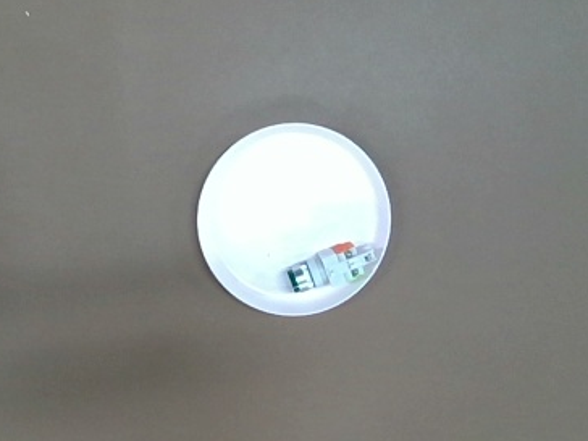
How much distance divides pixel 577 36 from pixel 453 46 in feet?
0.394

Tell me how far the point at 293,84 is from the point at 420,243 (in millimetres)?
199

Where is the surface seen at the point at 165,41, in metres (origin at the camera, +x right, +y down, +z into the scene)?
(-0.124, -0.171, 0.593)

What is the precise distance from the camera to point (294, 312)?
2.002 feet

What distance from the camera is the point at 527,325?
649 millimetres

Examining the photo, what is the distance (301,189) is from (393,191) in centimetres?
9.1

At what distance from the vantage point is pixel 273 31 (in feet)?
1.973

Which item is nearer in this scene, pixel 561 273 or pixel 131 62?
pixel 131 62

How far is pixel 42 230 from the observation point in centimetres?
59.9

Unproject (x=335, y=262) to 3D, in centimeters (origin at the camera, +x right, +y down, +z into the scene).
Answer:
(3.7, 4.0, 59.0)

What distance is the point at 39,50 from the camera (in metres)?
0.584

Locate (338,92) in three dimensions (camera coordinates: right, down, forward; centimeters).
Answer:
(4.1, -12.3, 61.2)

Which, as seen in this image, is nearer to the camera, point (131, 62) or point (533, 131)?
point (131, 62)

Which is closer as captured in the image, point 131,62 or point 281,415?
point 131,62

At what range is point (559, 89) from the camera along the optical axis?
0.629 m

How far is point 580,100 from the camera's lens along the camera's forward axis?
632 mm

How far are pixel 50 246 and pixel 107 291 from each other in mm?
72

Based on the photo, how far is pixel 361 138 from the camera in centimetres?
61.7

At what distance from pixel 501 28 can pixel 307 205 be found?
0.822 ft

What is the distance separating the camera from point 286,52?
1.982 ft

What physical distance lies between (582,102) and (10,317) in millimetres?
602
